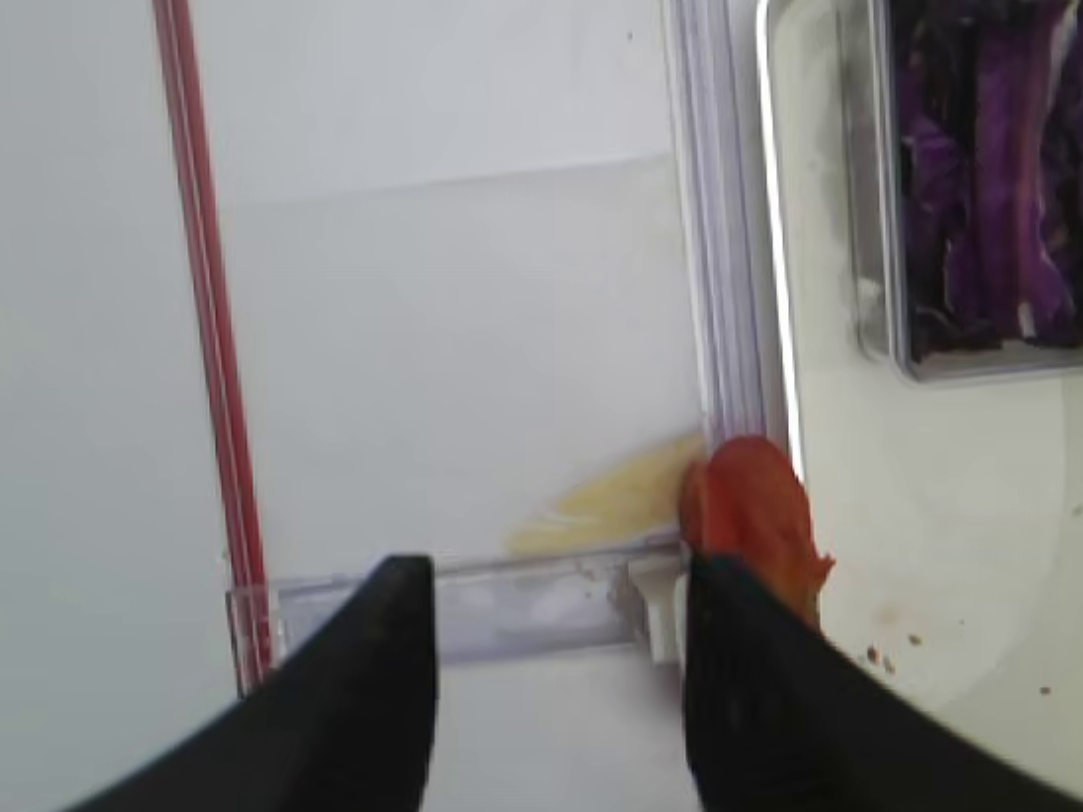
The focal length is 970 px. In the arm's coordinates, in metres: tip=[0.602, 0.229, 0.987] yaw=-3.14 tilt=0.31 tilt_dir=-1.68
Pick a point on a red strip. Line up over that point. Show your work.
Red strip: pixel (230, 475)
Going straight down, the gripper lands at: (530, 441)
Offset right in the picture ≈ -0.101 m
Offset up in the picture ≈ -0.011 m
Picture right, in the arm's axes = (cos(yaw), sin(yaw)) = (cos(-3.14), sin(-3.14)) = (-1.000, -0.002)
Picture up, in the arm's axes = (-sin(yaw), cos(yaw)) = (0.002, -1.000)
Move = offset right · picture right + offset up · picture up = -0.101 · (-1.000, -0.002) + (-0.011) · (0.002, -1.000) = (0.101, 0.011) m
New position = tip + move = (0.602, 0.229) + (0.101, 0.011) = (0.703, 0.240) m
Distance to move = √(0.101² + 0.011²) = 0.102 m
Lined up before the move (within 0.02 m)? 0.102 ≥ 0.02, so no
